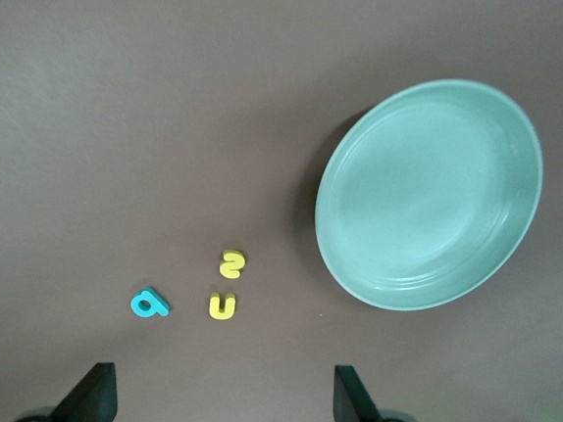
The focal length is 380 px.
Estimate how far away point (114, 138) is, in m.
0.293
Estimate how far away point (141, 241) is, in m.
0.326
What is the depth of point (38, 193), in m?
0.302
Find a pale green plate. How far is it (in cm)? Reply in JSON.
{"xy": [428, 196], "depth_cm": 33.3}
